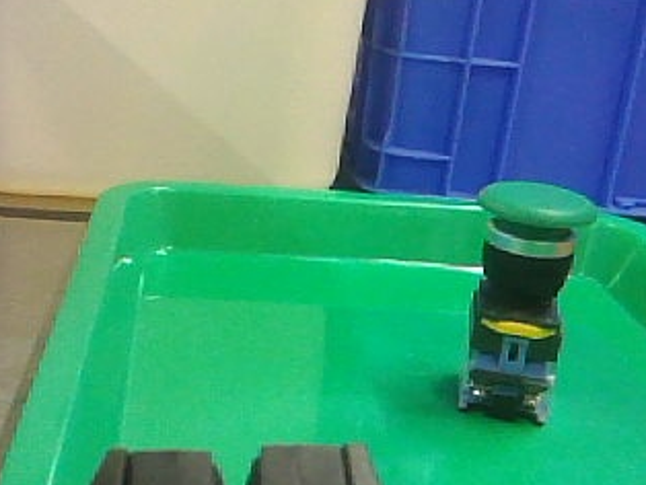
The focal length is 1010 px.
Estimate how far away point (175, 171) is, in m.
0.540
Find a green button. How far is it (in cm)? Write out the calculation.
Location: (529, 202)
Opposite edges: (480, 204), (593, 204)
Apparent size = 593 − 480 = 113 px
Actual size ≈ 3.7 cm
Distance = focal length × actual size ÷ apparent size = 1010 × 3.7 ÷ 113 = 33.1 cm
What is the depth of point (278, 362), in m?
0.378
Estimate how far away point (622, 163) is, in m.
0.575
